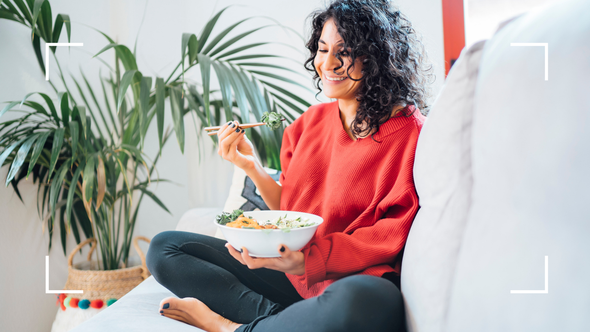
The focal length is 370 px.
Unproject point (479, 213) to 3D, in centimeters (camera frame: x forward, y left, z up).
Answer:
(59, -29, -8)

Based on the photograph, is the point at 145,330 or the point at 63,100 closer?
the point at 145,330

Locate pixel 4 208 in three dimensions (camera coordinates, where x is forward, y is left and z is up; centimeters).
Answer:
(137, 106, -15)

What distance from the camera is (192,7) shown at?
196 cm

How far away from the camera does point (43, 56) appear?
4.77ft

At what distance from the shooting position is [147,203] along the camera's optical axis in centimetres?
197

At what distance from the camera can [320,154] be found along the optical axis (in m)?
1.05

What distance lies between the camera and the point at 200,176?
2023 mm

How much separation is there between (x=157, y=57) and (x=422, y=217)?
167cm

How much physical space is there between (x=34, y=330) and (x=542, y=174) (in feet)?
5.97

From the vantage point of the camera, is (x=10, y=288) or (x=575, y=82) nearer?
(x=575, y=82)

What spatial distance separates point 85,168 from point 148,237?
0.78 metres

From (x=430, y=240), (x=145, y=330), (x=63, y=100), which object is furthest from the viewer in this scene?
(x=63, y=100)

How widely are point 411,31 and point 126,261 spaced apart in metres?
1.43

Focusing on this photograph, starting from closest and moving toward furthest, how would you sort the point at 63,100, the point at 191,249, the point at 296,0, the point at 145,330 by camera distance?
the point at 145,330
the point at 191,249
the point at 63,100
the point at 296,0

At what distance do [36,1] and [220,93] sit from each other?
870 mm

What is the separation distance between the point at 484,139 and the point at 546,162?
0.10 m

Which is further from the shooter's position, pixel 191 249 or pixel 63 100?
pixel 63 100

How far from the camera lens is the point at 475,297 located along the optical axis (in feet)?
1.88

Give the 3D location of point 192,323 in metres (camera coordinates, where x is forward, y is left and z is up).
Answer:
(0.89, 0.24, -0.38)

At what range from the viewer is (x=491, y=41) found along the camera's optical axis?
613mm

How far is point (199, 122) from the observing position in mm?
1899

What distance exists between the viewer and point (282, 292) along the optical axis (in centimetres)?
97
